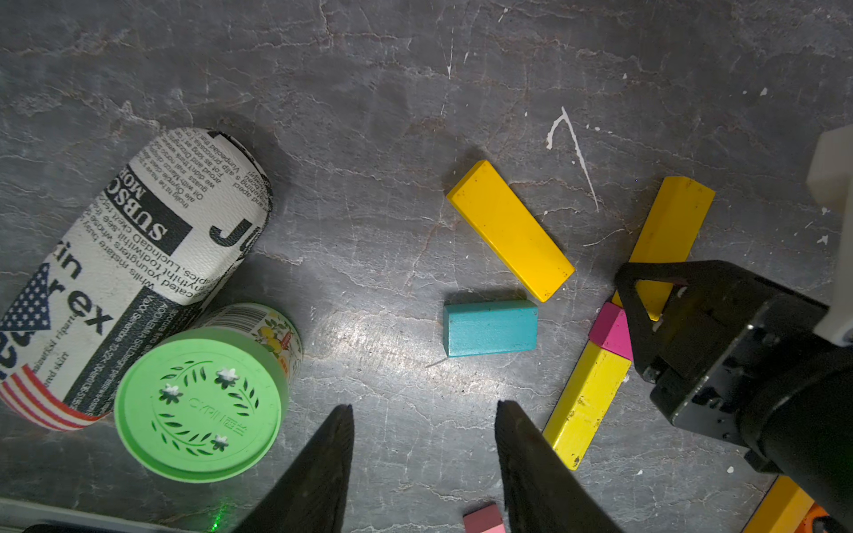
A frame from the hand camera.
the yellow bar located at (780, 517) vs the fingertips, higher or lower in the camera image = Lower
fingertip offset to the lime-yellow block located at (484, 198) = Right 1 inch, up 1 inch, forward 4 inches
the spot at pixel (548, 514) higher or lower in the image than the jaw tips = Lower
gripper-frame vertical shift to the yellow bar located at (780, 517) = Down 9 inches
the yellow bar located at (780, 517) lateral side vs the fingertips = Right
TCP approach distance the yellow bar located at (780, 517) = 3 inches
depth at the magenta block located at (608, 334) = 8 inches
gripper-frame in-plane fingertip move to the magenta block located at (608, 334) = Right 5 inches, then down 2 inches
